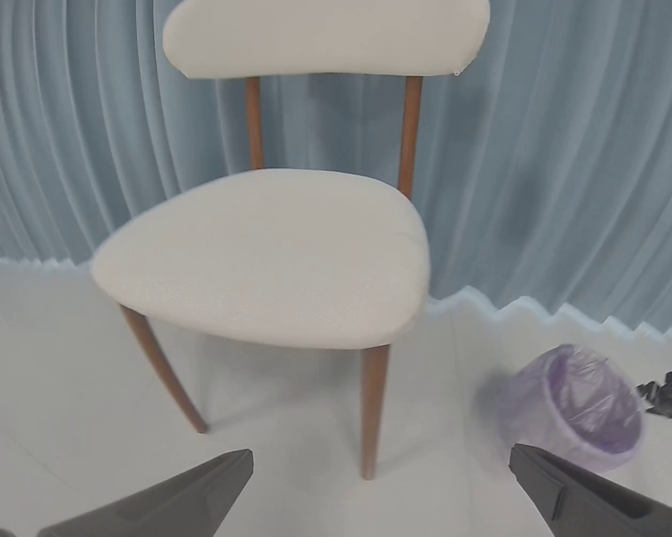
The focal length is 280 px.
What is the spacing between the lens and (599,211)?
547 millimetres

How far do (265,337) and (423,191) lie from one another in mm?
611

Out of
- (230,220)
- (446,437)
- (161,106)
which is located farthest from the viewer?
(161,106)

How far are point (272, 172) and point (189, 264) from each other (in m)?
0.28

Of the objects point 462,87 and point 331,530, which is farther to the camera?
point 462,87

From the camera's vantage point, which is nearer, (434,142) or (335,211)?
(335,211)

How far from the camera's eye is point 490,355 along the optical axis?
2.111 feet

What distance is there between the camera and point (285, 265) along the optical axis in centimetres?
25.1

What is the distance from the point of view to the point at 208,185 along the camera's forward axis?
0.44m

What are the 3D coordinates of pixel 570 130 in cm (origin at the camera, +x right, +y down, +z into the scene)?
(48.9, -32.9, 45.3)

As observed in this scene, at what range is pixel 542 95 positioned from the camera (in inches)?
18.30

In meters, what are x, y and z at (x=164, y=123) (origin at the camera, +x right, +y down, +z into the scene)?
(-0.430, -0.369, 0.617)

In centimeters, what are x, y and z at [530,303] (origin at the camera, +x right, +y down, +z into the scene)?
(65.5, 10.1, 79.1)

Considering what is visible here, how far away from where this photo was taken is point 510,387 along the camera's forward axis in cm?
41.9

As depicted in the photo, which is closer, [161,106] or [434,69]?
[434,69]

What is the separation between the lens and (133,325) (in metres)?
0.33

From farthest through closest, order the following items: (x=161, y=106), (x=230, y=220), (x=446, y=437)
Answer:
(x=161, y=106), (x=446, y=437), (x=230, y=220)

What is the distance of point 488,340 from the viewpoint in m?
0.69

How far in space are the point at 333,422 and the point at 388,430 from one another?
0.396 feet

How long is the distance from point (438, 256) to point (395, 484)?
0.57m

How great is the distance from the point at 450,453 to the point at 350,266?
1.572 feet

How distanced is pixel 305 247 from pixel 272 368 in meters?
0.48

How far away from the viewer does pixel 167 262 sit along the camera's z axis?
0.27 metres
